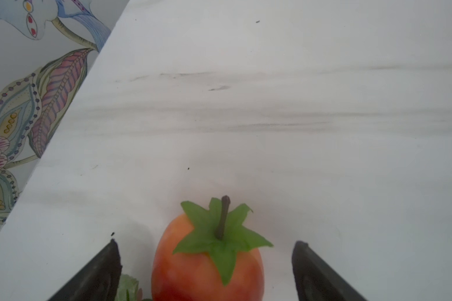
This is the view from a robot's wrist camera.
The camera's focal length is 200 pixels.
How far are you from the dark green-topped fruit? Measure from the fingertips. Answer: 0.7cm
